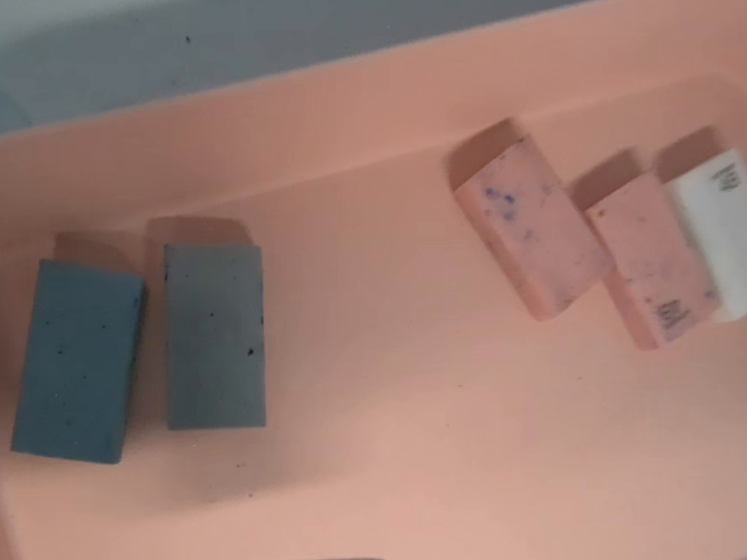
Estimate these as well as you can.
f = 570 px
I'd like to know the width of the blue eraser at (89, 301). Give it in cm.
about 2.4 cm
distance from the salmon-pink storage box at (713, 546) to the blue eraser at (89, 301) (cm)?
about 19.5 cm
At what distance from the camera does the salmon-pink storage box appear (cm)?
about 17.8 cm
